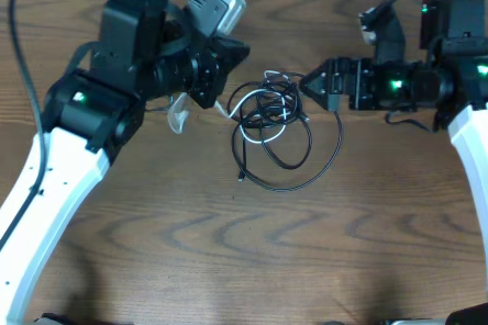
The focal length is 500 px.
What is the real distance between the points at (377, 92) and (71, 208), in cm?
40.1
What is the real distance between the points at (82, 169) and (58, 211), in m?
0.042
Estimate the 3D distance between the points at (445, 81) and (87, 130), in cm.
34.9
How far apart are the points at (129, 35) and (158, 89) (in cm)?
9.3
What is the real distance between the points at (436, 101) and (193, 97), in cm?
25.9
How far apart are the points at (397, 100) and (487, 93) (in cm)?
14.2
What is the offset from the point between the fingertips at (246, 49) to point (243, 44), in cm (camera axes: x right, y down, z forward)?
-0.6, -0.3, -1.7
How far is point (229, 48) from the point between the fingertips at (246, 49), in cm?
7.2
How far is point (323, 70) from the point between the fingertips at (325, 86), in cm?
8.3
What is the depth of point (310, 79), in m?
0.681
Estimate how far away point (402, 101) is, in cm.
60.2
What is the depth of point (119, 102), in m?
0.465
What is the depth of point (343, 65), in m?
0.633
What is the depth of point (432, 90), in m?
0.508
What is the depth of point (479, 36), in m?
0.528
